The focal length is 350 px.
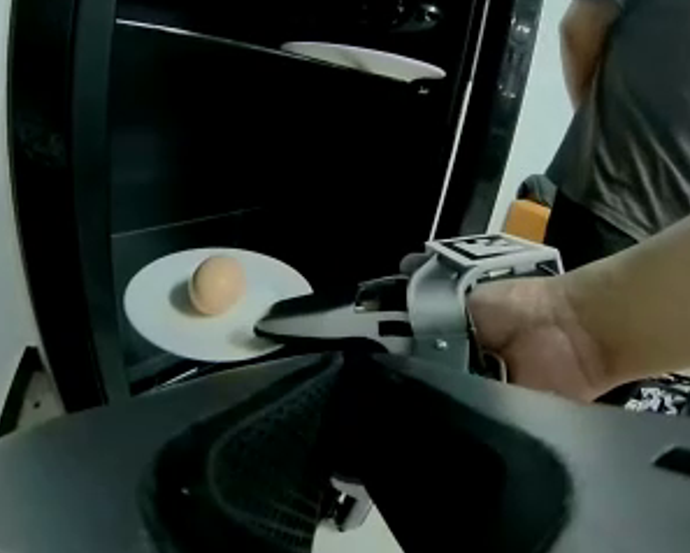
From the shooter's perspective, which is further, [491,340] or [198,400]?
[491,340]

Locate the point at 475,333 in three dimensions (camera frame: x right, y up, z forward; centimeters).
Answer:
(6.5, -3.1, 17.7)

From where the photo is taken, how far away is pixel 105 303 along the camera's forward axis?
14.0 cm

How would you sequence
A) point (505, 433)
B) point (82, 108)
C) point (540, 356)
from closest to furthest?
point (505, 433) → point (82, 108) → point (540, 356)

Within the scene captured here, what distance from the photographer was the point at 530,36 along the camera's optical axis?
29.9cm

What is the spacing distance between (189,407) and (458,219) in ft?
1.222

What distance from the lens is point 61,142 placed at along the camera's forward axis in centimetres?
9.6

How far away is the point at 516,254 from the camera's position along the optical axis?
0.648 ft

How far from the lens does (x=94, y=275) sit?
0.130 meters

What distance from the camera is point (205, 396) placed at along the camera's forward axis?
8.7cm

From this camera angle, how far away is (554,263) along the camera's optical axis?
0.658 ft

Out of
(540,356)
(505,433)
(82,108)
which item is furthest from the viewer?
(540,356)

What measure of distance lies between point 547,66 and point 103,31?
5.250 feet

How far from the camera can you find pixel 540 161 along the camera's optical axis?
1.420 metres

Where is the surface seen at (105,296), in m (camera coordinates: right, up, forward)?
(-0.103, -0.013, 0.139)

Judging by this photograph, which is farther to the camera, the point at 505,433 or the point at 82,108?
the point at 82,108

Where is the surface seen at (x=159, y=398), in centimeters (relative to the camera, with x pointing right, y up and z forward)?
(-4.5, -3.2, 8.4)

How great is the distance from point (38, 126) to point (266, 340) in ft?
0.613

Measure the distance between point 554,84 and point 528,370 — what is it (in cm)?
156.8

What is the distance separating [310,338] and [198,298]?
100 millimetres

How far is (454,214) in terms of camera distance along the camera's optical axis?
15.73 inches

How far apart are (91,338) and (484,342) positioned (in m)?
0.186
